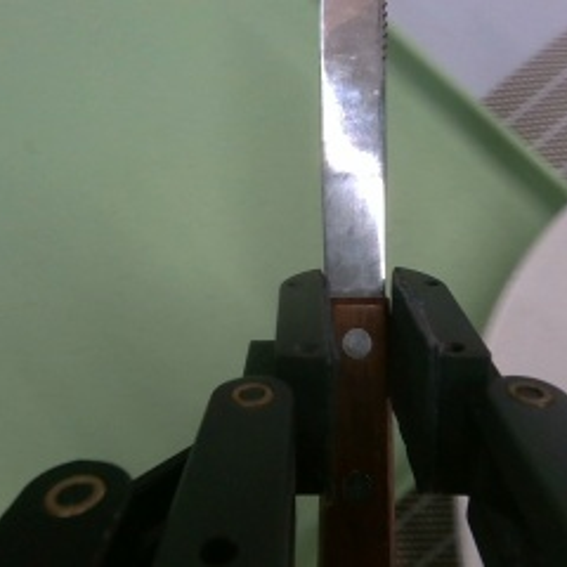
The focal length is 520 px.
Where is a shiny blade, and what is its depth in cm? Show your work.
Position in the image: (350, 29)
Opposite edges: (324, 148), (383, 148)
Apparent size = 383 - 324 = 59 px
Actual size: about 1.1 cm
Distance = focal length * actual size / apparent size = 520 * 1.1 / 59 = 9.7 cm
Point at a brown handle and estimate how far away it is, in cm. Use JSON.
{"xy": [355, 511], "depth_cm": 8.6}
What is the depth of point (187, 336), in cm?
17.5
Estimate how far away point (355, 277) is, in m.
0.092
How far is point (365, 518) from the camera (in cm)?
8.6
